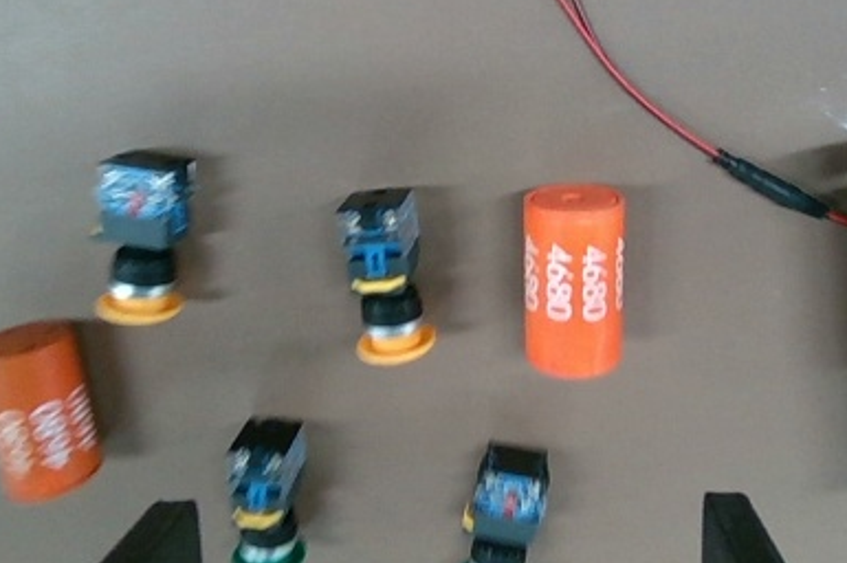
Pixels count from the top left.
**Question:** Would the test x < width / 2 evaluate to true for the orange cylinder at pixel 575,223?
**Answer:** no

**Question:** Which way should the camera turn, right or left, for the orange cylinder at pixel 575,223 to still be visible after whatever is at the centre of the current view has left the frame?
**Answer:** right

